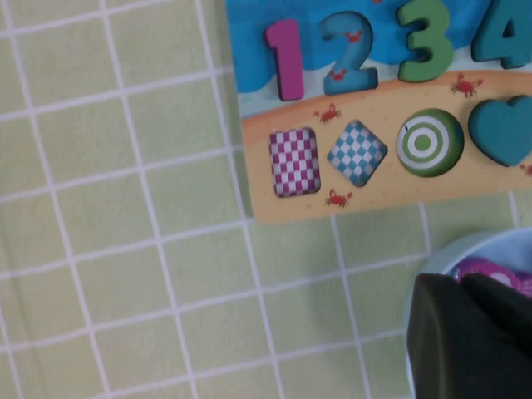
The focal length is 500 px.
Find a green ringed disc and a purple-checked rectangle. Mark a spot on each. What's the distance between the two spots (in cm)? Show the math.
Green ringed disc: pixel (430, 142), depth ≈ 25.5 cm
Purple-checked rectangle: pixel (294, 161), depth ≈ 25.5 cm
Offset across the image ≈ 6.9 cm
Depth offset = 25.5 − 25.5 = 0.0 cm
Total distance = √(offset across the image² + depth offset²) = √(6.9² + 0.0²) = 6.9 cm
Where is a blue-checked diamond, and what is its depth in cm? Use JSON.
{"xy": [357, 152], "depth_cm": 25.4}
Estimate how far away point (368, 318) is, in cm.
26.6
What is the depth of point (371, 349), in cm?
26.8
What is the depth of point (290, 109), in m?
0.251
